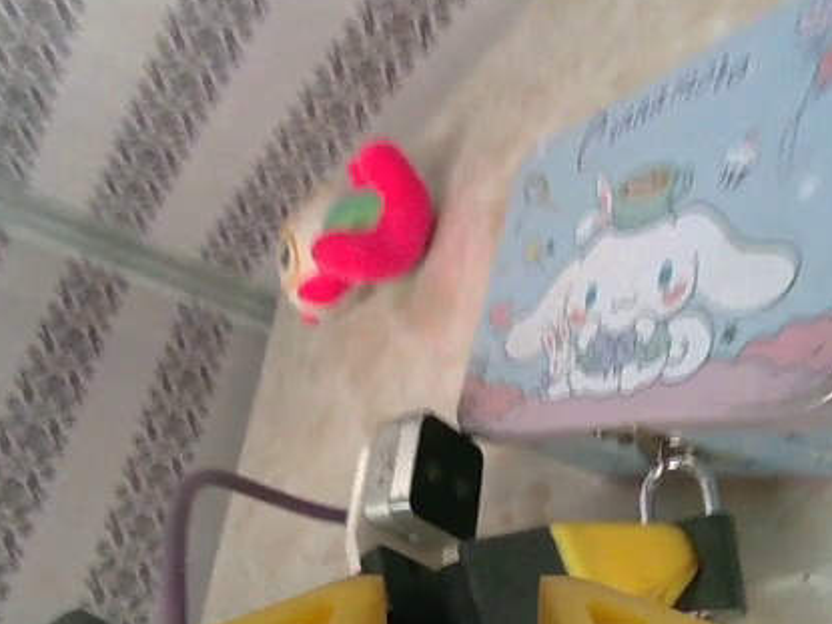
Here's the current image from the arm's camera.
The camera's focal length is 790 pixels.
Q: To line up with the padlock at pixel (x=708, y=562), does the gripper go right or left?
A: right
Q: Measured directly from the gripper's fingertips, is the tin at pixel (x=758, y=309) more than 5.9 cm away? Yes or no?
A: yes
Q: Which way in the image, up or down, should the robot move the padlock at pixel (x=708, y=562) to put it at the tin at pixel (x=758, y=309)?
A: up
